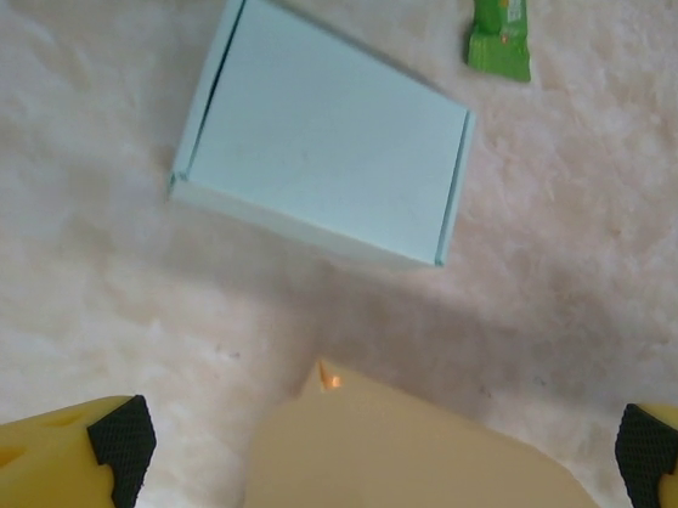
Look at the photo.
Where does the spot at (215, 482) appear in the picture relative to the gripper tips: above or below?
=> below
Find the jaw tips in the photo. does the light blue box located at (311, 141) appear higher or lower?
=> higher
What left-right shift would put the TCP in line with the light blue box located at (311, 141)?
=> 3.8 cm to the left
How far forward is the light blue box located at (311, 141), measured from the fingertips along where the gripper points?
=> 17.6 cm
